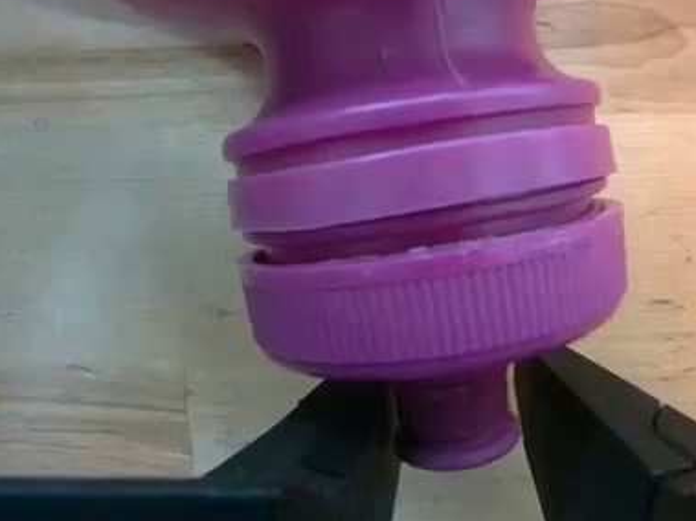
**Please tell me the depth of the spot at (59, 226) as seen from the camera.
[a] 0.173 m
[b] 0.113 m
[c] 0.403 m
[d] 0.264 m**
[b]

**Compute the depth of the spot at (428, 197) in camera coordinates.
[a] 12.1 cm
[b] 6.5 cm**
[b]

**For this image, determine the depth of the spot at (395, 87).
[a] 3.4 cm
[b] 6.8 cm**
[b]

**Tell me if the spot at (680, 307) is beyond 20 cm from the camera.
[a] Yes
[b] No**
[b]

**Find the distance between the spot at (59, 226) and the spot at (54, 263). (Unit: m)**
0.007 m

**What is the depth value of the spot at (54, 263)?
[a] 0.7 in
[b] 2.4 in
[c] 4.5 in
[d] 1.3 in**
[c]

